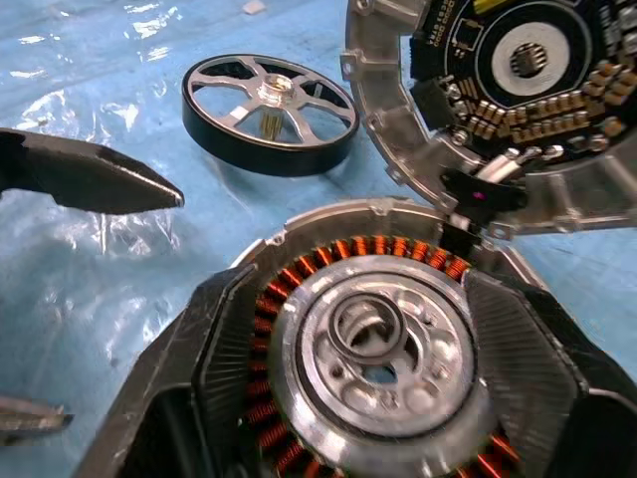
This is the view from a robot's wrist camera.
<question>What is the depth value of the point at (x=333, y=279)? Tell me briefly.</question>
<answer>The camera is 4.6 inches from the point at (x=333, y=279).</answer>
<question>How far is the point at (x=297, y=35) beyond the point at (x=407, y=401) as seen from the camera? Tell me briefly.</question>
<answer>I'd say 7.9 inches.</answer>
<question>Need depth of the point at (x=270, y=253) from the camera. Tell me briefly.</question>
<answer>The point at (x=270, y=253) sits about 4.8 inches away.</answer>
<question>Tell me which of the point at (x=74, y=41) and the point at (x=256, y=207) sits nearer to the lens. Tell me briefly.</question>
<answer>I'd say the point at (x=256, y=207).</answer>
<question>Find the depth of the point at (x=219, y=261). Tell me briefly.</question>
<answer>Maybe 6.3 inches.</answer>
